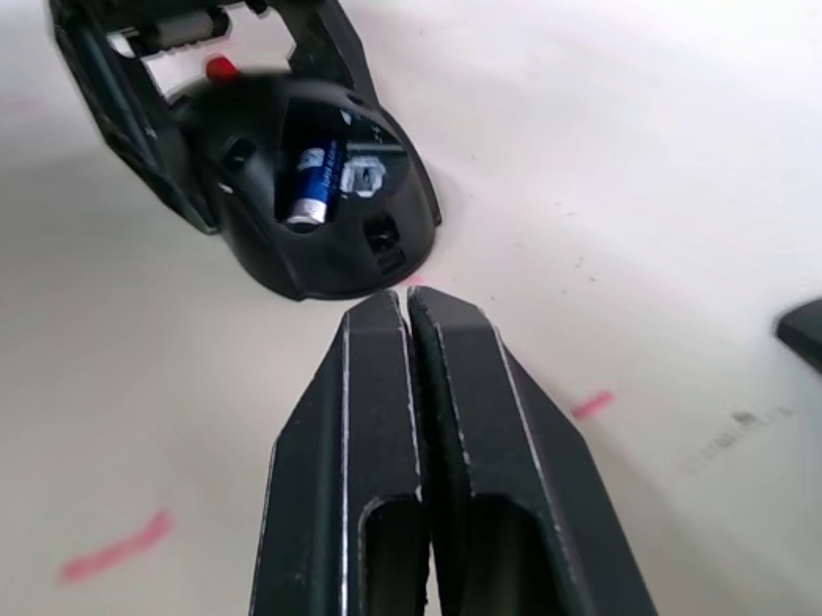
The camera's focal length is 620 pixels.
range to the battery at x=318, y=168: 17 centimeters
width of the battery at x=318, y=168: 1 centimeter
